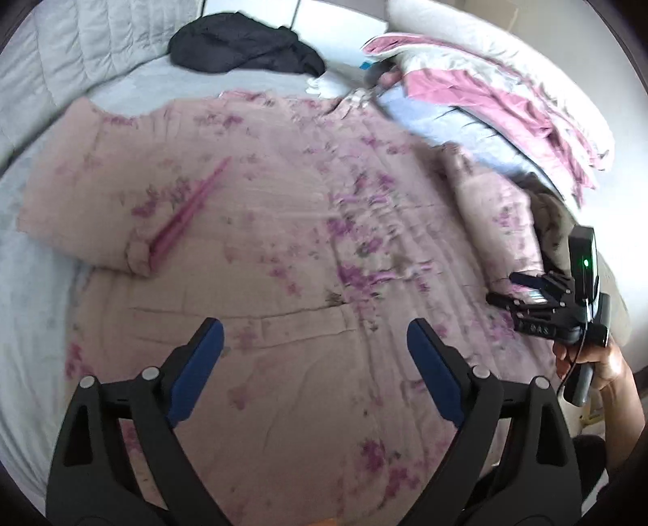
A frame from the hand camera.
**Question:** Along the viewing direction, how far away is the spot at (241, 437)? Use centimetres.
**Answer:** 11.6 cm

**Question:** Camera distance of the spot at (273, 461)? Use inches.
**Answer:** 4.4 in

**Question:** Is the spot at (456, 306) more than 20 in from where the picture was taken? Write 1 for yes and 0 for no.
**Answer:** 0

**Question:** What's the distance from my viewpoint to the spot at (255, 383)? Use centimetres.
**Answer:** 14.0 cm

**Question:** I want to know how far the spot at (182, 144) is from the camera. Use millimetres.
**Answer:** 256 mm

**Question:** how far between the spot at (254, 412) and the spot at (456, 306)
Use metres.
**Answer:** 0.217 m

